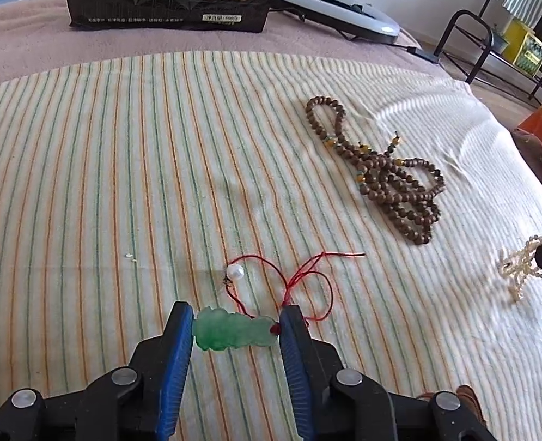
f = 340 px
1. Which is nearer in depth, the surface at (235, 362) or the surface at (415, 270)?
the surface at (235, 362)
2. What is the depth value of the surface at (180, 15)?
12.4 in
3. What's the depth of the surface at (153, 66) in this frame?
10.2 in
